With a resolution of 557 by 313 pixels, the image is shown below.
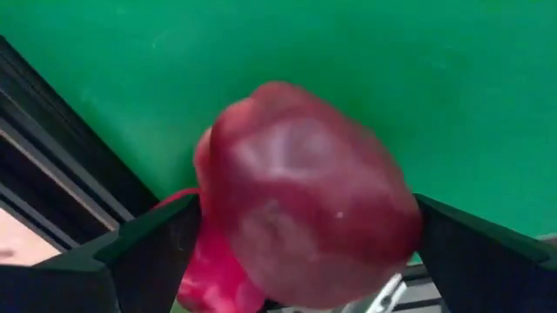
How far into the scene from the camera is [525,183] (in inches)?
5.28

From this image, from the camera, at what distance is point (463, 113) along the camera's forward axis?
0.120 meters

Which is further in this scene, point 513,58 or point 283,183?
point 513,58

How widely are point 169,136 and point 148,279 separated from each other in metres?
0.096

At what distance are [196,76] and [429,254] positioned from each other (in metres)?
0.119

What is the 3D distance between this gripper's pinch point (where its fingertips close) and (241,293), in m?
0.044

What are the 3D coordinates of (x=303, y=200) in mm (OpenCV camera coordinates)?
(6, 11, 75)

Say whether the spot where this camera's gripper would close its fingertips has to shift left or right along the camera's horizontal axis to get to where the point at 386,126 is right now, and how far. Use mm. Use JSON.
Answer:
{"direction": "right", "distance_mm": 39}

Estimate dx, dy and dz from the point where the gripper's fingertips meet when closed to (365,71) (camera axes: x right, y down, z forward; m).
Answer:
(0.026, -0.055, 0.007)

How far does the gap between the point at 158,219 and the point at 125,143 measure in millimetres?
102

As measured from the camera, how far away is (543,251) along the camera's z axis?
2.47 inches

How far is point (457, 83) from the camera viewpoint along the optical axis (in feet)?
0.372

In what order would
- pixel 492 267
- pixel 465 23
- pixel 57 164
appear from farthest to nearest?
pixel 57 164 → pixel 465 23 → pixel 492 267

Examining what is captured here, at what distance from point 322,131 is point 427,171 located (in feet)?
0.293

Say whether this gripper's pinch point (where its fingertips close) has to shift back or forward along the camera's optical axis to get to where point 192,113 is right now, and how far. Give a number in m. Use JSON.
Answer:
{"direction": "forward", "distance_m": 0.033}

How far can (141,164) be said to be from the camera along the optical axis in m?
0.170

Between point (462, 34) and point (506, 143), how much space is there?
0.182 ft

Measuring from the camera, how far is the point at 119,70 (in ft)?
0.444

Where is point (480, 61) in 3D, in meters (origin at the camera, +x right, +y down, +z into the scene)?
(0.077, -0.038, 0.107)

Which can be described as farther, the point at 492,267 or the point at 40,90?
the point at 40,90

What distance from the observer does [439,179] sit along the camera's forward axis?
0.141m

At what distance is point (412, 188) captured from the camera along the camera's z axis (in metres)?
0.147

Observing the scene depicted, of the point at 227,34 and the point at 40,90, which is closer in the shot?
the point at 227,34

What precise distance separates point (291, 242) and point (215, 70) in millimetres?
86

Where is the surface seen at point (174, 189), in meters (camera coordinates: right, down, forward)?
(-0.067, 0.020, 0.178)

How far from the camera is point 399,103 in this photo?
0.400 feet

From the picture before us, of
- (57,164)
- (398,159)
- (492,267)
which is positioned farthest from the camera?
(57,164)
